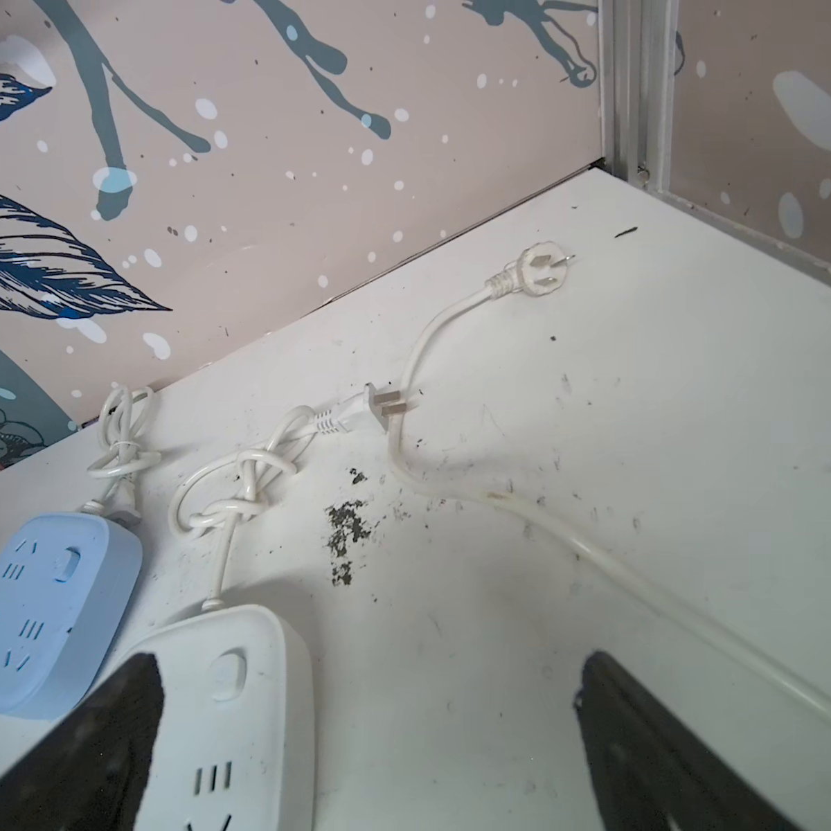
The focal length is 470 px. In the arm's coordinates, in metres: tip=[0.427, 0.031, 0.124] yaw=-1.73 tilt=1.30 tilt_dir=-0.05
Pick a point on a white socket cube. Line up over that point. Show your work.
White socket cube: at (239, 691)
Spot straight below the gripper: (480, 786)
Error right in the picture ≈ -0.086 m
Error up in the picture ≈ 0.030 m
Picture right, in the arm's axes = (cos(yaw), sin(yaw)) = (cos(-1.73), sin(-1.73)) = (-0.159, -0.987)
Picture up, in the arm's axes = (-sin(yaw), cos(yaw)) = (0.987, -0.159)
Move = error right × picture right + error up × picture up = -0.086 × (-0.159, -0.987) + 0.030 × (0.987, -0.159) = (0.043, 0.080) m
New position = tip + move = (0.427, 0.031) + (0.043, 0.080) = (0.470, 0.111) m
Length of the move = √(0.043² + 0.080²) = 0.091 m
Lined up to begin with (within 0.02 m)? 0.091 ≥ 0.02, so no
